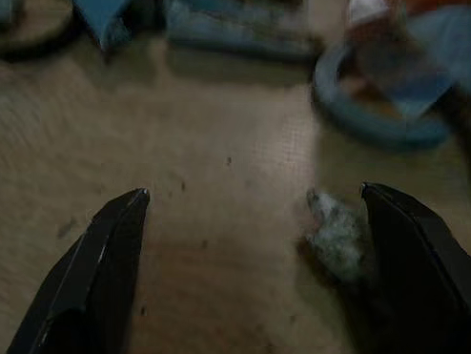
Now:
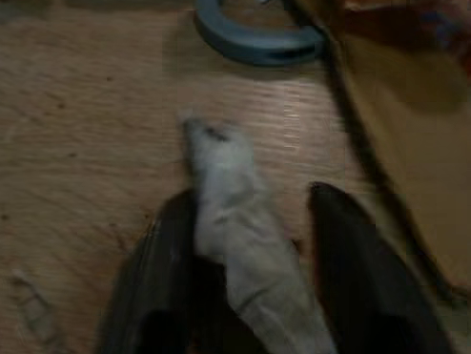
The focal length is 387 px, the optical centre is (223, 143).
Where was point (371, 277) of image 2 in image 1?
on the gripper
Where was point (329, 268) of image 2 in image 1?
on the gripper
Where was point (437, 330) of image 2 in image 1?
on the gripper
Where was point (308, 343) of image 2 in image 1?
out of view
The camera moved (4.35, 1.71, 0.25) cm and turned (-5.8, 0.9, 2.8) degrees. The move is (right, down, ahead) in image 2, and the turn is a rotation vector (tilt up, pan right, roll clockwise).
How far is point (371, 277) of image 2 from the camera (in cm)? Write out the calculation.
In image 1: it moves with the camera, so can't triangulate
Estimated depth ≈ 7.3 cm
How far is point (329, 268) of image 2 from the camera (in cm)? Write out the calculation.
In image 1: it moves with the camera, so can't triangulate
Estimated depth ≈ 9.0 cm
